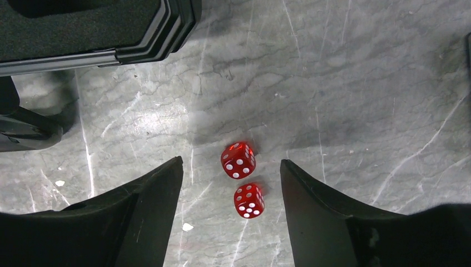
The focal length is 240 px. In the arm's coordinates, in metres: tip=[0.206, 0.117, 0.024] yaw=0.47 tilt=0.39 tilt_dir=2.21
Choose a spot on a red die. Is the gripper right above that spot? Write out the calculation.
Red die: at (237, 158)
Going straight down, the gripper lands at: (231, 160)
Error right in the image ≈ 0.004 m
Error up in the image ≈ 0.000 m
Image right, in the arm's axes = (cos(yaw), sin(yaw)) = (cos(0.47), sin(0.47)) = (0.892, 0.453)
Image up, in the arm's axes = (-sin(yaw), cos(yaw)) = (-0.453, 0.892)
Move = error right * image right + error up * image up = 0.004 * (0.892, 0.453) + 0.000 * (-0.453, 0.892) = (0.004, 0.002) m
New position = tip + move = (0.206, 0.117) + (0.004, 0.002) = (0.210, 0.119) m
Distance to move = sqrt(0.004^2 + 0.002^2) = 0.004 m
Lined up (within 0.02 m)? 0.004 < 0.02, so yes
